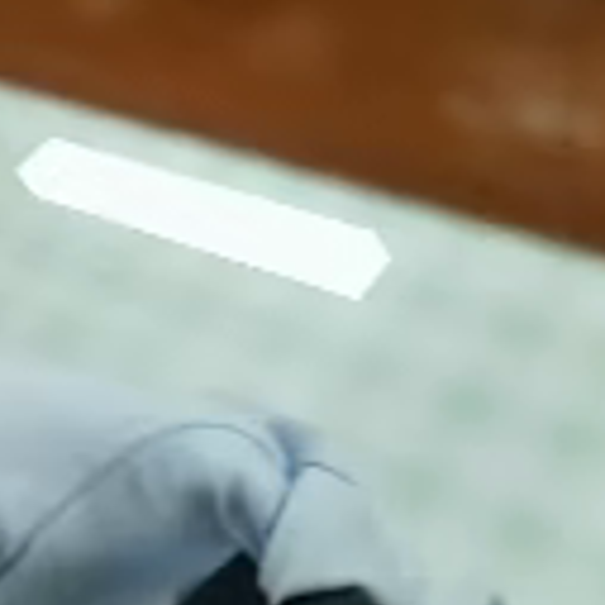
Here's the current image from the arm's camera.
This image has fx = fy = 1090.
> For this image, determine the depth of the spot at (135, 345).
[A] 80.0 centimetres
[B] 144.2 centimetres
A
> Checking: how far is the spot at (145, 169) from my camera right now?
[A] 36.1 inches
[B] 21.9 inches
A
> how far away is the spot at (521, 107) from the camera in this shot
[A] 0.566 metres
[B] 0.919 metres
B
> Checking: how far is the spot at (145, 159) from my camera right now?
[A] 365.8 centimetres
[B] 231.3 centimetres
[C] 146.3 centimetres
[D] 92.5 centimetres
D
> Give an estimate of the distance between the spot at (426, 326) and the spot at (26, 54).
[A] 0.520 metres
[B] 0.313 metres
A
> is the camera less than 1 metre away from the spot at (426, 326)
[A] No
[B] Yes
B
